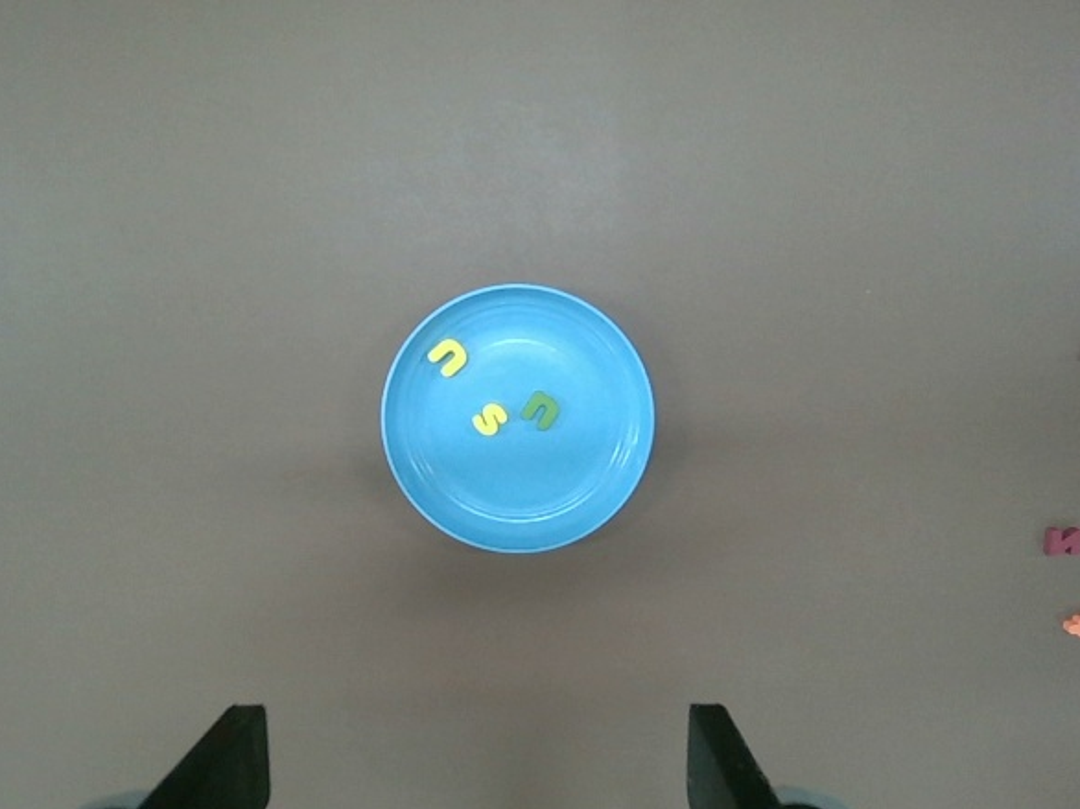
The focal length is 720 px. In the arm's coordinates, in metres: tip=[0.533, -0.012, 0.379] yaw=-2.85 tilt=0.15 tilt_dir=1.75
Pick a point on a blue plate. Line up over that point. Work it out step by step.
Blue plate: at (516, 406)
Going straight down, the gripper lands at: (519, 412)
Error right in the image ≈ -0.002 m
Error up in the image ≈ 0.005 m
Image right, in the arm's axes = (cos(yaw), sin(yaw)) = (cos(-2.85), sin(-2.85)) = (-0.958, -0.287)
Image up, in the arm's axes = (-sin(yaw), cos(yaw)) = (0.287, -0.958)
Move = error right × image right + error up × image up = -0.002 × (-0.958, -0.287) + 0.005 × (0.287, -0.958) = (0.003, -0.004) m
Target = tip + move = (0.533, -0.012) + (0.003, -0.004) = (0.536, -0.016) m
Length of the move = √(0.003² + (-0.004)²) = 0.005 m
Lined up before the move (within 0.02 m)? 0.005 < 0.02, so yes
